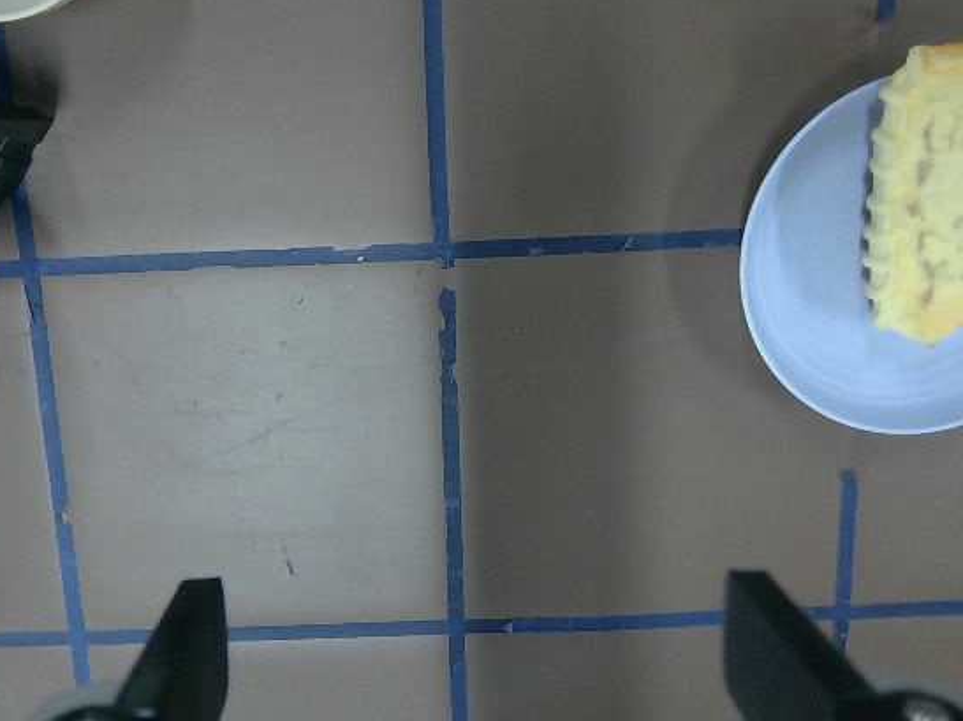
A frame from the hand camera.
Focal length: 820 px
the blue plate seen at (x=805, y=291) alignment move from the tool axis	Right 21.4 centimetres and up 2.9 centimetres.
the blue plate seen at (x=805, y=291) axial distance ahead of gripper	31.3 centimetres.
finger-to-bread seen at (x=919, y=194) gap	38.8 centimetres.
